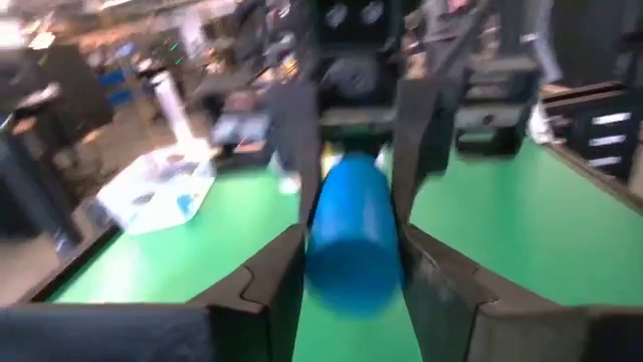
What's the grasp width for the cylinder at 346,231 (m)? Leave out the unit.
0.026
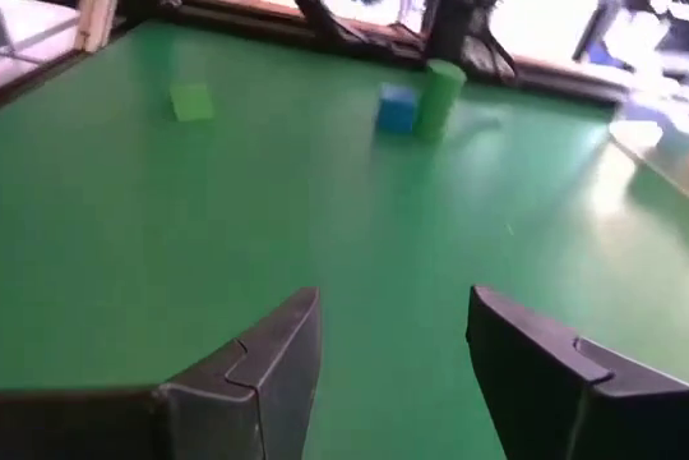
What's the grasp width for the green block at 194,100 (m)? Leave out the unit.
0.031
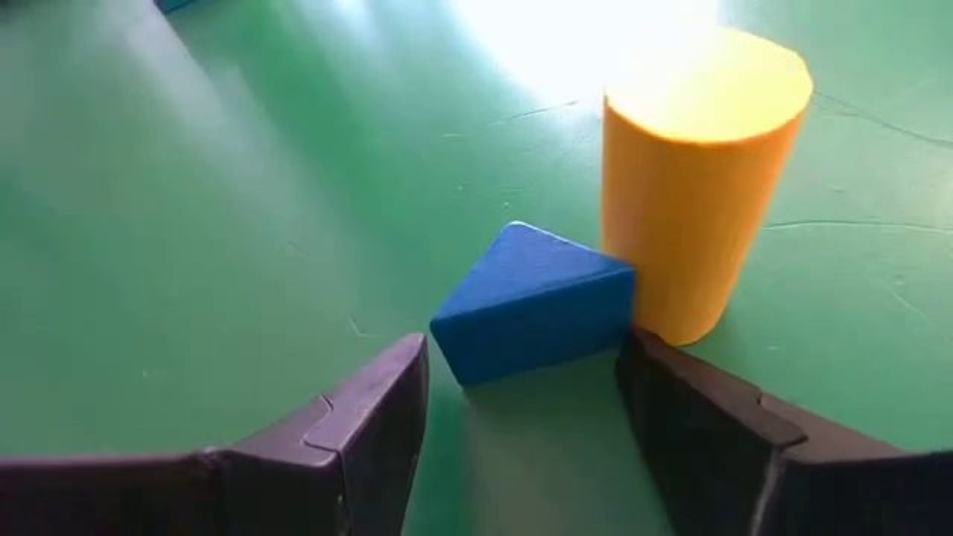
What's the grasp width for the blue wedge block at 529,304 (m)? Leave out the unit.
0.041
